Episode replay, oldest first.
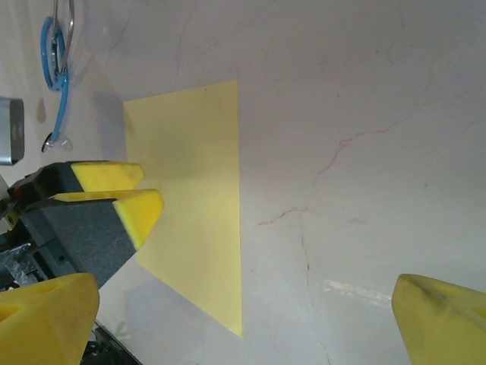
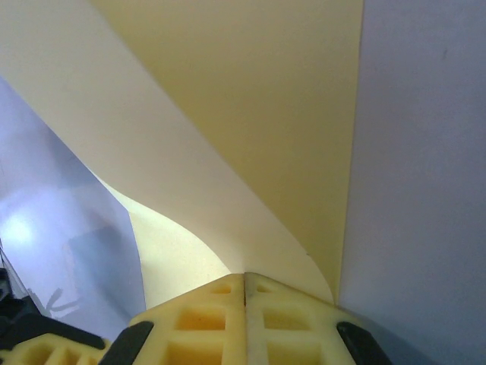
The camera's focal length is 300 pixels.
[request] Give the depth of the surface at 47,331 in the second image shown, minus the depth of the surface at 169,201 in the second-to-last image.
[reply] -157 mm
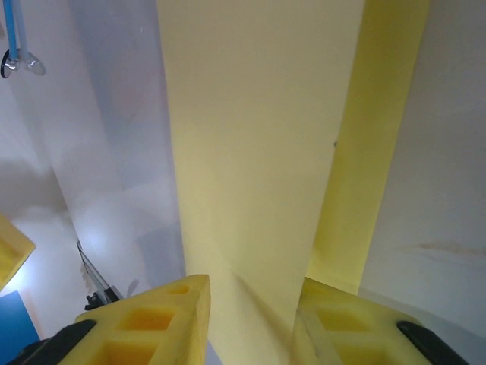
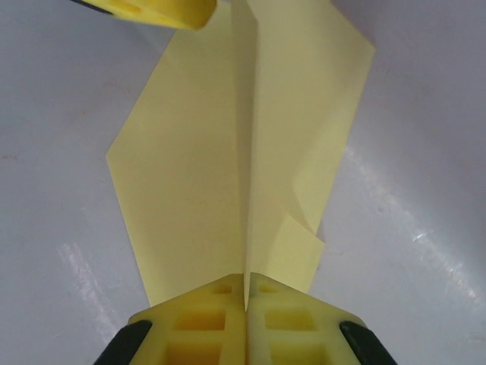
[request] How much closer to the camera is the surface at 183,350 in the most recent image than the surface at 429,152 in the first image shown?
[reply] 63 mm
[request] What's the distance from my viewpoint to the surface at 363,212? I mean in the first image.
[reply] 148 mm
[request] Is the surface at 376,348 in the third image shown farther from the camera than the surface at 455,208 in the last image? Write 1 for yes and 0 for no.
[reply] 0
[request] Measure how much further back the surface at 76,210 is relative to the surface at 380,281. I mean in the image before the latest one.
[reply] 418 mm
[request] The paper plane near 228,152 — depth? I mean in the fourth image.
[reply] 134 mm
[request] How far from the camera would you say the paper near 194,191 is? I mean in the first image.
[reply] 257 mm
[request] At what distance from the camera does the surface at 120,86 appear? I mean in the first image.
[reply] 341 mm
